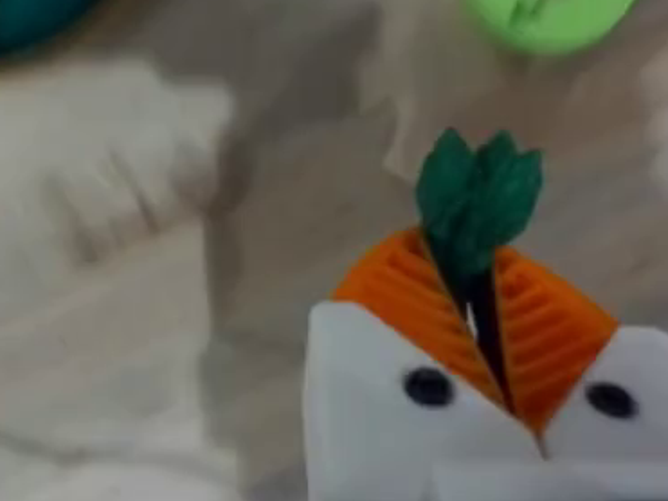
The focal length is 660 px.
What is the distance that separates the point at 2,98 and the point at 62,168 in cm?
3.9

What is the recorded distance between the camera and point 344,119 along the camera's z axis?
31.7 cm

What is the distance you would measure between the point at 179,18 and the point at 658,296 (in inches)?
11.70

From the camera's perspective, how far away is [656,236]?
1.224 feet

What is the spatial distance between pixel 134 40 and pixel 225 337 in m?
0.149

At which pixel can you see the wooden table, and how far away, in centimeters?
(42, 296), 30.3 centimeters

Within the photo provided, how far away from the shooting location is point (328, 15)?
0.304 m

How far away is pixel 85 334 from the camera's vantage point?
31.2cm

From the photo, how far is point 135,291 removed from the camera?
313 mm

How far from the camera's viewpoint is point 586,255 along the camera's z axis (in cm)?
36.5

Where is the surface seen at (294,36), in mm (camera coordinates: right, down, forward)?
(-19, -99, 302)

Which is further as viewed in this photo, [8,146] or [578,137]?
[578,137]

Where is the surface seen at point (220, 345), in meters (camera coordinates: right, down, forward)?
(-0.058, 0.048, 0.329)

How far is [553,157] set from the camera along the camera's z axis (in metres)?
0.348

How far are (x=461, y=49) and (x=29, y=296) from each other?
239 mm

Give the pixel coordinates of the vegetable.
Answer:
[478, 208]

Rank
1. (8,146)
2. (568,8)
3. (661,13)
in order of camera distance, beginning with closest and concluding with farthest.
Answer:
(8,146) < (568,8) < (661,13)

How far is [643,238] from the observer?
0.372 meters

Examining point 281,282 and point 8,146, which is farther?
point 281,282
